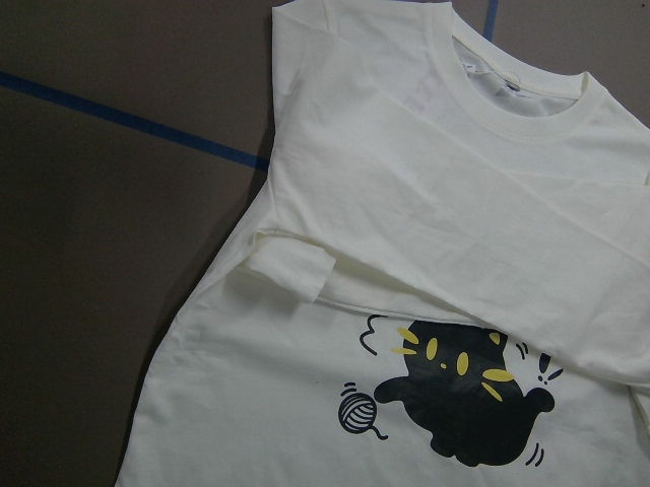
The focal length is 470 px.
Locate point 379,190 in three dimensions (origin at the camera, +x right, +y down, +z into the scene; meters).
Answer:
(0.045, -0.047, 0.391)

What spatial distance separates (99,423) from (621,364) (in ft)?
1.447

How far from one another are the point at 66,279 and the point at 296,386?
7.00 inches

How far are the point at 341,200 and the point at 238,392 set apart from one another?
0.544 feet

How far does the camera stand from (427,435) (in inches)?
14.79

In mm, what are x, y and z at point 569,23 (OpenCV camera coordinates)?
(255, -233, 492)

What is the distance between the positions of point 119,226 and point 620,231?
45.7cm

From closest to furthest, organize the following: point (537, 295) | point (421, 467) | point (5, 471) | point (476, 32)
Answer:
point (5, 471) < point (421, 467) < point (537, 295) < point (476, 32)

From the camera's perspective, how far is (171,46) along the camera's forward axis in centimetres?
36.5

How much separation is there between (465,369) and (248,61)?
1.019ft

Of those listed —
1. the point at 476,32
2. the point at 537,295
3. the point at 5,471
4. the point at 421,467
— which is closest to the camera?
the point at 5,471

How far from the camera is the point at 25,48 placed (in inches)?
13.18

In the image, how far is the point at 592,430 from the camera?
1.396ft

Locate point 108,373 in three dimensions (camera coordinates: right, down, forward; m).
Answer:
(-0.148, 0.087, 0.321)

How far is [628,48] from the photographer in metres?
0.512

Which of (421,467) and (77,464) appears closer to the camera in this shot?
(77,464)

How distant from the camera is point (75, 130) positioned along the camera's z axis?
33.7 centimetres

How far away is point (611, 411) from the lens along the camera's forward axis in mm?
434

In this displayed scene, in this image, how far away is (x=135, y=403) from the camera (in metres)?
0.323

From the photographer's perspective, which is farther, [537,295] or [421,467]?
[537,295]

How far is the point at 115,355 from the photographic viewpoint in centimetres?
32.4

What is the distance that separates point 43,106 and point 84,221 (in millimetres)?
88

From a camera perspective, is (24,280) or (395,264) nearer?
(24,280)
